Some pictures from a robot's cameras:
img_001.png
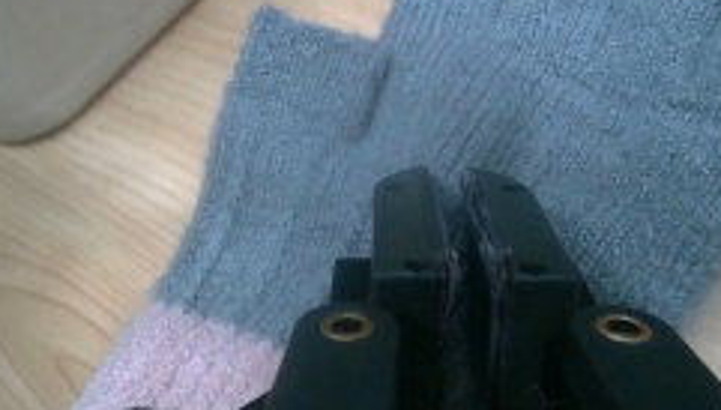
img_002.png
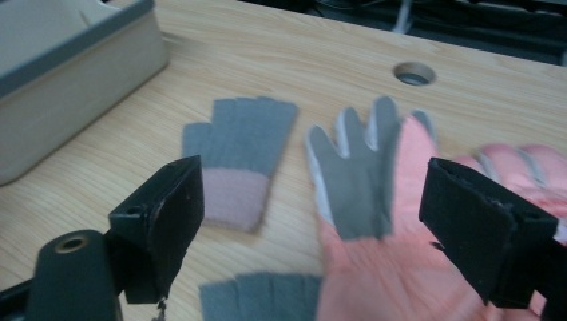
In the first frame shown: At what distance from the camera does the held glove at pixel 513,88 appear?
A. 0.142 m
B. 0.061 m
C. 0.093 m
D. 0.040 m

A.

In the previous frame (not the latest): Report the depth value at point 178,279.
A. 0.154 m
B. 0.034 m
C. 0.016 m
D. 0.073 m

A.

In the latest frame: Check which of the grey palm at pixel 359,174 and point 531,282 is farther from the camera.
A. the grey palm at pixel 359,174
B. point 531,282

A.

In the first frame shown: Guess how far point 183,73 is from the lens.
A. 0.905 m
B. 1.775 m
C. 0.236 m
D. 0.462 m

C.

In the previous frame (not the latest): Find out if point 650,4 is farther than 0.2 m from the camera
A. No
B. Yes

A.

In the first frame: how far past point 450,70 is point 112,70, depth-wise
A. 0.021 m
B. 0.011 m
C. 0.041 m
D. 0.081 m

D.

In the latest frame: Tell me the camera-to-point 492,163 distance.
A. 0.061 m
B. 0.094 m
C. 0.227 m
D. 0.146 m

C.

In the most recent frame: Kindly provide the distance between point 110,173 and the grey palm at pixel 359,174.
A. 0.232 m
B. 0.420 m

A.

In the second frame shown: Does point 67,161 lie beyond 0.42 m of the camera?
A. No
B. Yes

A.

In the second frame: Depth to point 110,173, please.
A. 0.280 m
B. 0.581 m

A.

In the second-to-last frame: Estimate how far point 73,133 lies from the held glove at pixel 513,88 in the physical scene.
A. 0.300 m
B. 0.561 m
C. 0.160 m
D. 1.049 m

C.

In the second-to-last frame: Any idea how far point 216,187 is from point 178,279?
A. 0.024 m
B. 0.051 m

A.

